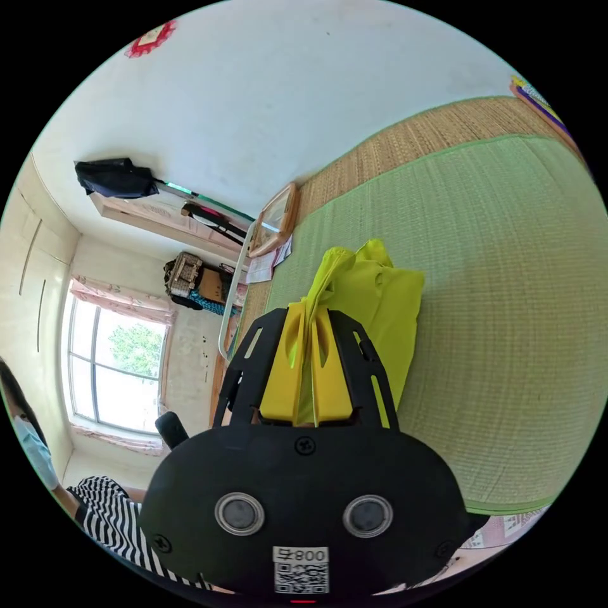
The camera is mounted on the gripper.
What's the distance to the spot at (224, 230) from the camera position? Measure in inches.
57.4 in, roughly.
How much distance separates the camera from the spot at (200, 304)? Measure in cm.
About 278.9 cm from the camera.
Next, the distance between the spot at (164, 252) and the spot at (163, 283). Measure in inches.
About 23.9 in.
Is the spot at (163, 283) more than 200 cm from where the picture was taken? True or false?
True.
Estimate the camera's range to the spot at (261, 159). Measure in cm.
The spot at (261, 159) sits about 80.9 cm away.
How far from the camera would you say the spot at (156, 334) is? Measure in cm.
Somewhere near 275.9 cm.
